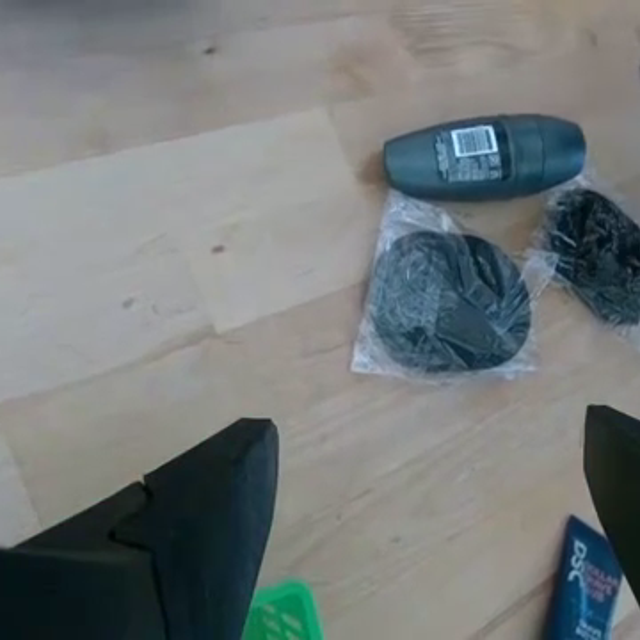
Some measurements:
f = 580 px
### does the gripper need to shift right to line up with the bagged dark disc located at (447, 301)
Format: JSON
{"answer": true}

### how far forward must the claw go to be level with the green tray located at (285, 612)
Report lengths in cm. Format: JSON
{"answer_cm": 6.0}

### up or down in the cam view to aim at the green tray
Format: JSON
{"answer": "down"}

